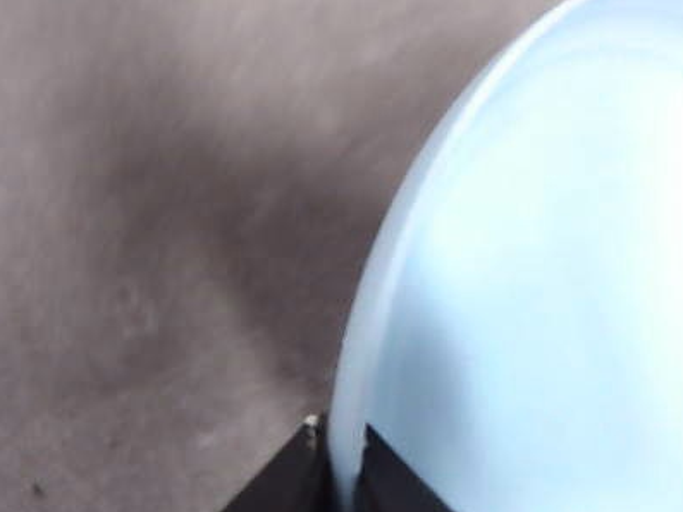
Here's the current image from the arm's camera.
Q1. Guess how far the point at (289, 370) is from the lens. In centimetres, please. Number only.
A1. 28.0

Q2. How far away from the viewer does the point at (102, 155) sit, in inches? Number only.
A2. 11.9

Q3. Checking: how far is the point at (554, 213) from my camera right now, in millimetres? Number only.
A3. 175

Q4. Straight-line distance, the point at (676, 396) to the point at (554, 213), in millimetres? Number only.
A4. 63

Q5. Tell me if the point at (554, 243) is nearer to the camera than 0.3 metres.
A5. Yes

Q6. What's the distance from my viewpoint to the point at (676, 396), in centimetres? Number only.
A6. 19.8

